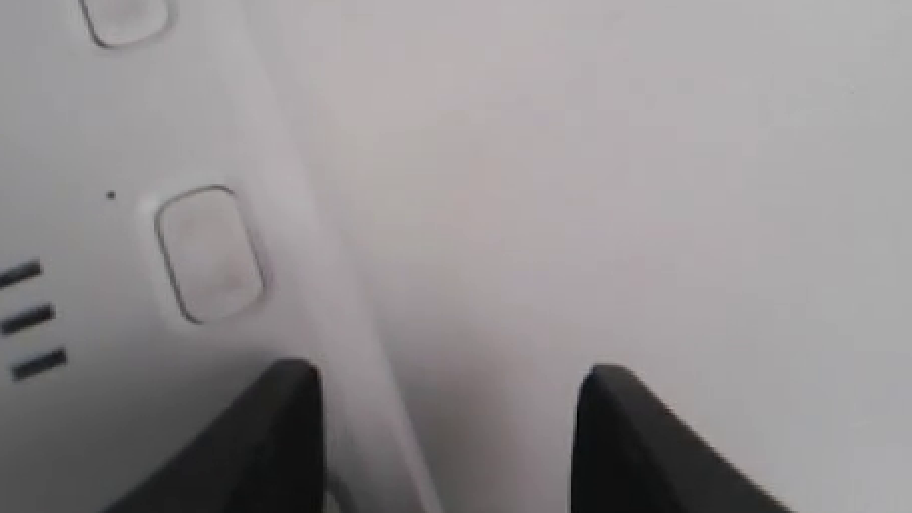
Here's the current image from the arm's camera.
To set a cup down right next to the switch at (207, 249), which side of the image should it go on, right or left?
left
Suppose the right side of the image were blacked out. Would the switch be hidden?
no
